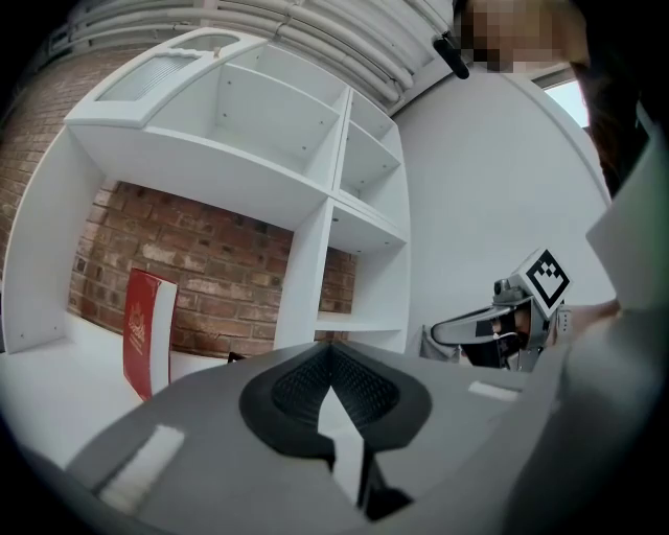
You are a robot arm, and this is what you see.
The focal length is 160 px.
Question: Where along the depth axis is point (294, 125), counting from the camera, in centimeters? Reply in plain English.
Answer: The z-distance from the camera to point (294, 125) is 42.2 cm.

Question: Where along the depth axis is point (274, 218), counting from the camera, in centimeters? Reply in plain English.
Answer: The z-distance from the camera to point (274, 218) is 44.3 cm.

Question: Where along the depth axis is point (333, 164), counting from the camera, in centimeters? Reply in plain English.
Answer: The z-distance from the camera to point (333, 164) is 33.3 cm.

